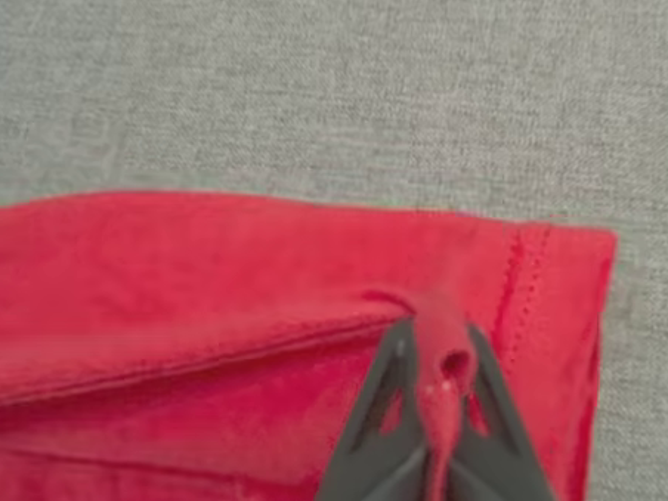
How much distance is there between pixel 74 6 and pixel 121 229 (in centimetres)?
8.0

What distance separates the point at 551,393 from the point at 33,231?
11.1 cm

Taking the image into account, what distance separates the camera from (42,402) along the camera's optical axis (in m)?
0.14

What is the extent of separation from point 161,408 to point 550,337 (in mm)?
73

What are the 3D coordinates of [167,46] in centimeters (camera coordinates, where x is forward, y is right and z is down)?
(18.8, -4.1, -5.1)

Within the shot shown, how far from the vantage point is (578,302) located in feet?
0.44

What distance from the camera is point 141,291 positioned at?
145 mm

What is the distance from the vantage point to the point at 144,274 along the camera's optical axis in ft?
0.48

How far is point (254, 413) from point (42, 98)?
10.6cm

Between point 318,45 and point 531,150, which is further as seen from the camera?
point 318,45

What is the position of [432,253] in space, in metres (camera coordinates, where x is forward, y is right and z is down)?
(0.136, 0.018, 0.001)

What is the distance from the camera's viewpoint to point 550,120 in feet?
0.52

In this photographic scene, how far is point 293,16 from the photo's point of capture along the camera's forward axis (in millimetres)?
184

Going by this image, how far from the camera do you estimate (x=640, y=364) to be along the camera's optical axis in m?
0.14

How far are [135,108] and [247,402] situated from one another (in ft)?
0.28

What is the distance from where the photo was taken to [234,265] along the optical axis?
14.1cm

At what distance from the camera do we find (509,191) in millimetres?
154

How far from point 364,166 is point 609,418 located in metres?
0.07

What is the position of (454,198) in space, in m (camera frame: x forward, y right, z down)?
(0.155, 0.026, -0.011)
